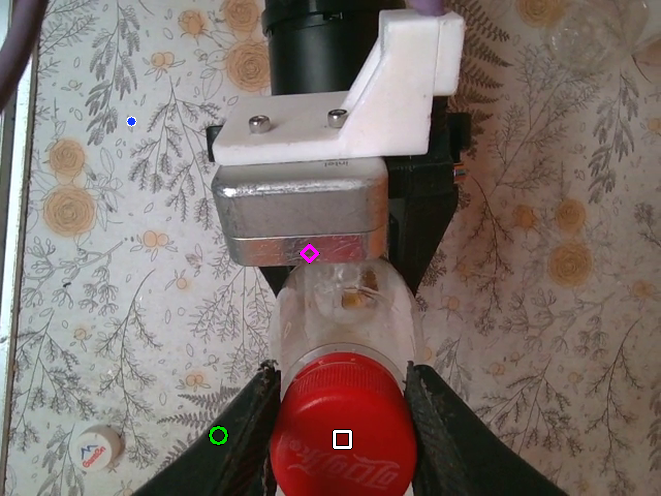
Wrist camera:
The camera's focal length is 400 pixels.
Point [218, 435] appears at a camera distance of 6 cm.
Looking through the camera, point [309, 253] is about 10 cm away.
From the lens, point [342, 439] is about 8 cm away.
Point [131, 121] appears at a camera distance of 31 cm.
